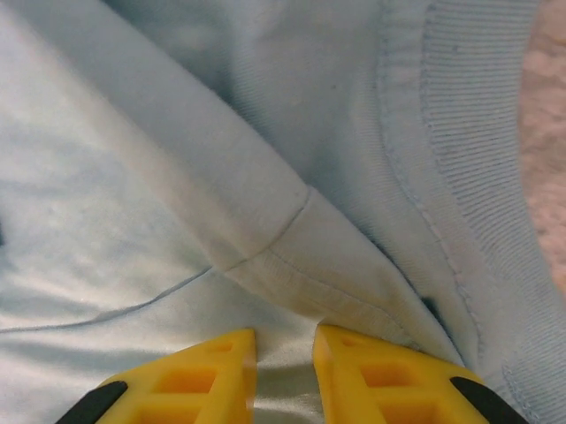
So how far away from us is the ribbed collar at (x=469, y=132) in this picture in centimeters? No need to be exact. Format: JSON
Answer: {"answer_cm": 7}
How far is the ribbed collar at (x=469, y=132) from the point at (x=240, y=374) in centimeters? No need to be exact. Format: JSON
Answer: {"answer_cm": 7}
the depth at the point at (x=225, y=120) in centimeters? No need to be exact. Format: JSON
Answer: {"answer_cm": 7}
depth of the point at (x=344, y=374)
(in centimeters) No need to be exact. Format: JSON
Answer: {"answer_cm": 7}
